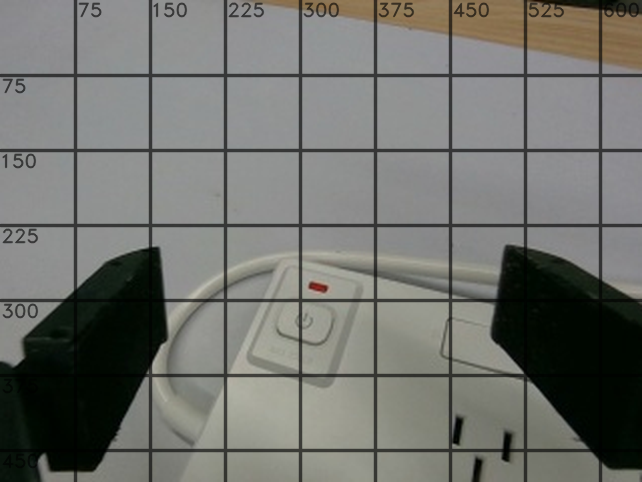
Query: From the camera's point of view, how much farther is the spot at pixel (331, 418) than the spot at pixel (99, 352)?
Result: about 6.2 centimetres
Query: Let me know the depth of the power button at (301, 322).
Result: about 14.5 centimetres
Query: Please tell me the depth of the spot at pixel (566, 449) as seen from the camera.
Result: about 11.9 centimetres
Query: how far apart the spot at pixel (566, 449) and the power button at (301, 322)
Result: about 8.1 centimetres
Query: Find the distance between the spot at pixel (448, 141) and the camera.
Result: about 22.7 centimetres
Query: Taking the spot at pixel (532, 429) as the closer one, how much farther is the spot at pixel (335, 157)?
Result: about 10.6 centimetres
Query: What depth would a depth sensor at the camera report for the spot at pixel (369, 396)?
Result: about 13.1 centimetres
